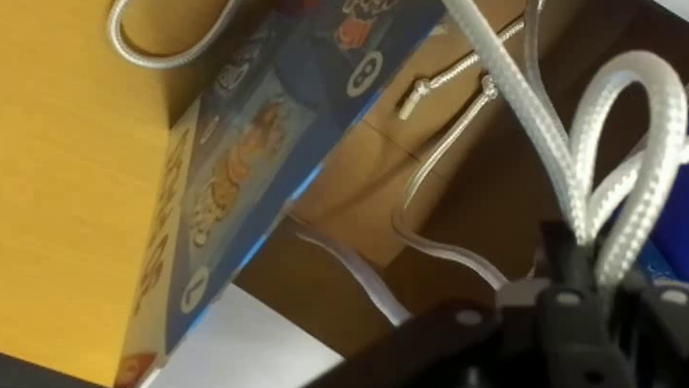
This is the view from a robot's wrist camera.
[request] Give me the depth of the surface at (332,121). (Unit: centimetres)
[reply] Depth: 19.2 cm.
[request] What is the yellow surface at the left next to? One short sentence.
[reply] It's next to a blue printed box with pictures and numbers on it.
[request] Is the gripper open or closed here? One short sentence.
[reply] I can't tell for sure, because the dark gripper parts at the bottom right are blurry and partly cut off.
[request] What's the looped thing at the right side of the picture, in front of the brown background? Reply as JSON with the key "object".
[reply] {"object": "white braided rope"}
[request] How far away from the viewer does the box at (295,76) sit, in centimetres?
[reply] Approximately 24.4 cm.
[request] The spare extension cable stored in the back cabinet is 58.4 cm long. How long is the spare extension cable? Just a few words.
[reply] 58.4 cm long
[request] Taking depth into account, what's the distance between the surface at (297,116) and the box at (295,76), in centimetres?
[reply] About 2.9 cm, straight-line.
